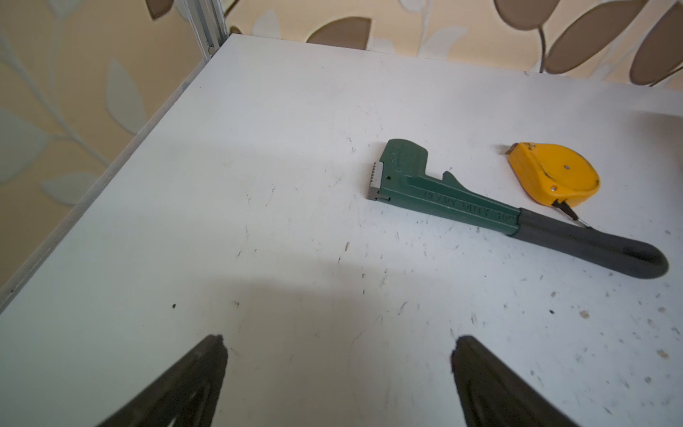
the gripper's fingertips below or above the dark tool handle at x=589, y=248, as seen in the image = below
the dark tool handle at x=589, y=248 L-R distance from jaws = right: 18.4 cm
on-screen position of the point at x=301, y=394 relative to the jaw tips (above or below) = below
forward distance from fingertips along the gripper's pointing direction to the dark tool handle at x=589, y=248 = 8.3 cm
